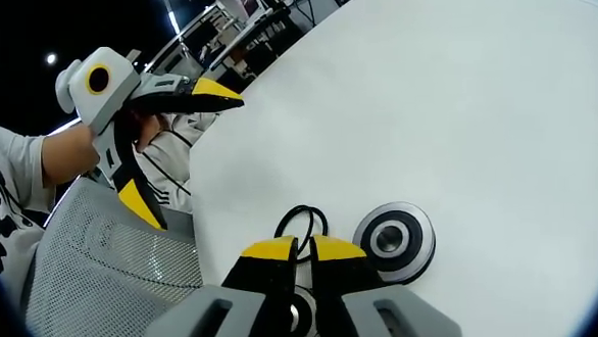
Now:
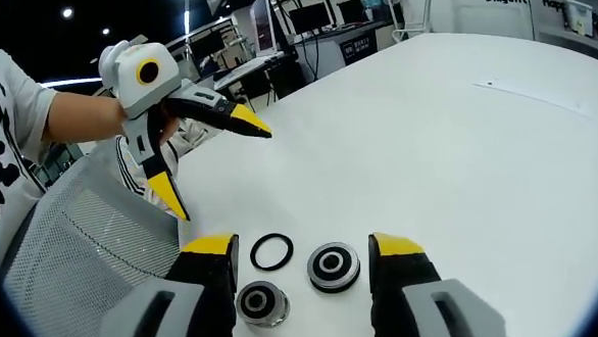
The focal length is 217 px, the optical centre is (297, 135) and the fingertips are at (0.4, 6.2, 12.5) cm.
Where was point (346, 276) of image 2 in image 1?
[419, 256]
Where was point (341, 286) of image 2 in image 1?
[415, 274]
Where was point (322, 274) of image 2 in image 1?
[381, 262]
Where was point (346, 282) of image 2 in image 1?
[421, 266]
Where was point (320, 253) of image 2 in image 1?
[369, 227]
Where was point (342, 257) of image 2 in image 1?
[406, 228]
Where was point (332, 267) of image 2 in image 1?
[393, 247]
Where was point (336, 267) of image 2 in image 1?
[400, 245]
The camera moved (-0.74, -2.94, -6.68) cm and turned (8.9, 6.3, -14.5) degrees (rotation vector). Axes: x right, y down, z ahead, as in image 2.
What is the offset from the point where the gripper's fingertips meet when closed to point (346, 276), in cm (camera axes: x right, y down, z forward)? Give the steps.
In image 1: (419, 256)
Lens distortion: large, but it mostly cancels out here
Corrected for the turn = (419, 256) rotated by (-8.9, -6.3, 14.5) degrees = (362, 324)
Disparity in y = 324 − 276 = 48 px
Pixels from centre = 324 − 135 = 189 px
Depth = (focal length × move down − pixels from centre × move ahead) ÷ disparity = (217 × (-2.94) − 189 × (-6.68)) ÷ 48 = (-637.98 − (-1262.52)) ÷ 48 = 624.54 ÷ 48 = 13.0 cm
Right of the camera ≈ 3.6 cm
Down from the camera ≈ 10.2 cm
From the fingertips = (right, down, depth) − fingertips = (3.6, 10.2, 13.0) − (0.4, 6.2, 12.5) = (3.2, 4.0, 0.5) cm
Would closing now pinch that exact spot? no
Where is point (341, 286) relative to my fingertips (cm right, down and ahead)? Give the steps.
In image 1: (415, 274)
Lens distortion: large, but it mostly cancels out here
Corrected for the turn = (415, 274) rotated by (-8.9, -6.3, 14.5) degrees = (354, 344)
Disparity in y = 344 − 286 = 58 px
Pixels from centre = 344 − 135 = 209 px
Depth = (focal length × move down − pixels from centre × move ahead) ÷ disparity = (217 × (-2.94) − 209 × (-6.68)) ÷ 58 = (-637.98 − (-1396.12)) ÷ 58 = 758.14 ÷ 58 = 13.1 cm
Right of the camera ≈ 3.3 cm
Down from the camera ≈ 11.3 cm
From the fingertips = (right, down, depth) − fingertips = (3.3, 11.3, 13.1) − (0.4, 6.2, 12.5) = (2.9, 5.1, 0.6) cm
Would closing now pinch that exact spot? no
